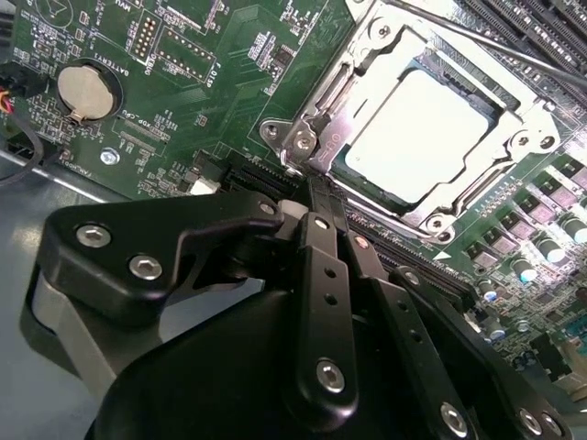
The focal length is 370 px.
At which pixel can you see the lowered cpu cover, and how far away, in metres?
(367, 87), 0.127 metres

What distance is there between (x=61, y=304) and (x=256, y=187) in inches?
3.74

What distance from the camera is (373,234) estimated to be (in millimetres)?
170

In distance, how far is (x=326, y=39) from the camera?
12.6 cm

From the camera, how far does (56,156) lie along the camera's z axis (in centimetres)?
14.9

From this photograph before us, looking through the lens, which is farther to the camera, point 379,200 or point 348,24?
point 379,200

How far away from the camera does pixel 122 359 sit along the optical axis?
0.06 meters

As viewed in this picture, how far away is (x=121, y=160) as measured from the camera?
6.07 inches

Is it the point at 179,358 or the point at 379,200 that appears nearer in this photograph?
the point at 179,358

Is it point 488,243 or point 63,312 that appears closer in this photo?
point 63,312

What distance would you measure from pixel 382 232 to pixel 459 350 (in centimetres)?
8.0

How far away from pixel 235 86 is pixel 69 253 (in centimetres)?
9.2

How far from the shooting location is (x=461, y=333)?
3.91 inches

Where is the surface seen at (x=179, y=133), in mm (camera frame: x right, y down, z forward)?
(-45, -34, 147)

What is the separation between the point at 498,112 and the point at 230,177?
0.10 m

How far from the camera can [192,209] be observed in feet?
0.30

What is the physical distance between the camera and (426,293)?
0.370ft

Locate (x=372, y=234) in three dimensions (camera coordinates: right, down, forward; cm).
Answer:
(3.8, 0.7, 17.0)
